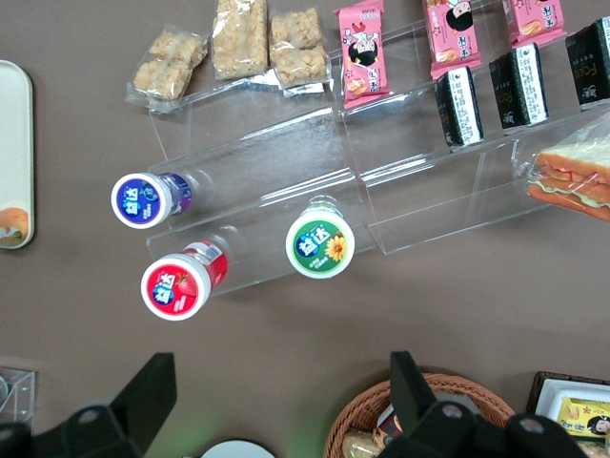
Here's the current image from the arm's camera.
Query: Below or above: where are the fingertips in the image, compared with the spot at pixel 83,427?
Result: The fingertips appear above the spot at pixel 83,427 in the image.
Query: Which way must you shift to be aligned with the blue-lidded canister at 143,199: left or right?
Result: With the gripper as reference, the blue-lidded canister at 143,199 sits to the left.
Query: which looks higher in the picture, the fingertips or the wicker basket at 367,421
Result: In the picture, the fingertips appear higher than the wicker basket at 367,421.
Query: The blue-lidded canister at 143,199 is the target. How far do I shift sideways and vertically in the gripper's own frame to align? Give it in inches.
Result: The alignment correction needed for the blue-lidded canister at 143,199 in the gripper's frame is 6.0 inches left and 2.2 inches up.
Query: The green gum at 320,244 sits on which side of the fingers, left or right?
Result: In the photo, the green gum at 320,244 is found to the right of the gripper.
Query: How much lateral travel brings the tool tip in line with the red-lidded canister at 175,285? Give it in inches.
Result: For the fingers to line up with the red-lidded canister at 175,285, the hand should shift 4.0 inches left.
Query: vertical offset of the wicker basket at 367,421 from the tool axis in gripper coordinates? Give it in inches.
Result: The gripper's vertical error to the wicker basket at 367,421, expressed in its own frame, is 10.7 inches down.
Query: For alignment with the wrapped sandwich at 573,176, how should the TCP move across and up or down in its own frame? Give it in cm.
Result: In the gripper's frame, pointing the fingers straight at the wrapped sandwich at 573,176 calls for a shift of 23.4 centimeters right and 7.8 centimeters up.
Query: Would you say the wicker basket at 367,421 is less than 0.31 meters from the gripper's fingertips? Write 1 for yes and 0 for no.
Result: 0
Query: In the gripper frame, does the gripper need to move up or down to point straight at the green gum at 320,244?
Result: In the tool frame, pointing straight at the green gum at 320,244 requires the gripper to move up.
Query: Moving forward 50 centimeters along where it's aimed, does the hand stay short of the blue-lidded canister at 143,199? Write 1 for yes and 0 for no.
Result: 0
